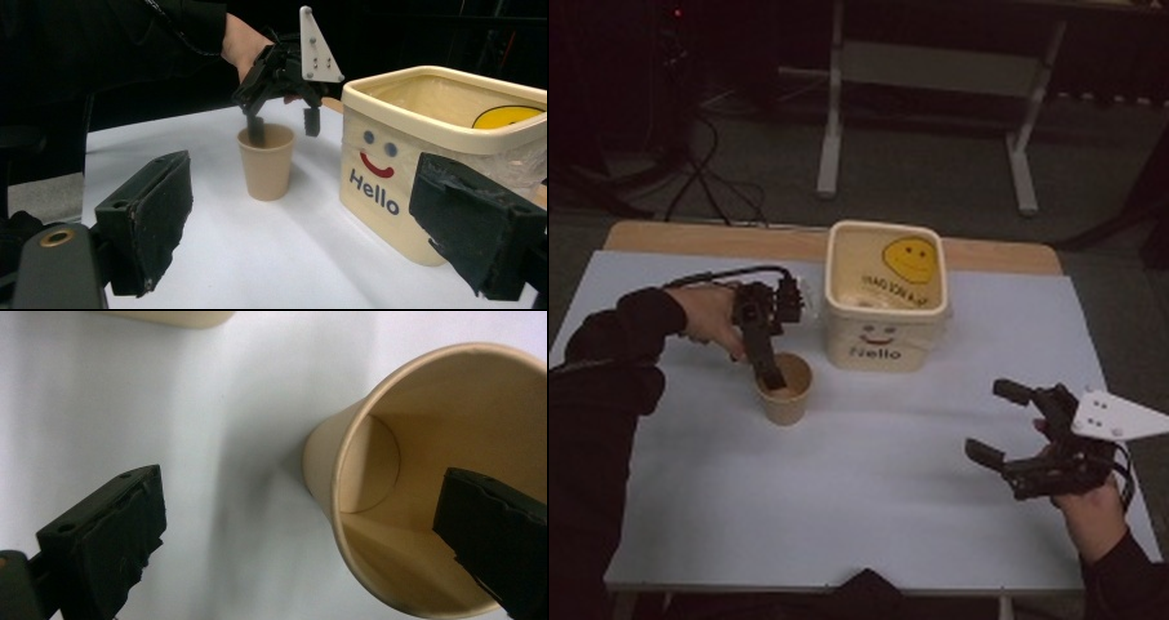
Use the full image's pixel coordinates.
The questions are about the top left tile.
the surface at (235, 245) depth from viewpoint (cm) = 29.8
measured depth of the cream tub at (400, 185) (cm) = 26.0
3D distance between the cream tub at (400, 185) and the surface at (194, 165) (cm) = 30.6
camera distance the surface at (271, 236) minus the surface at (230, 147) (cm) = -18.3
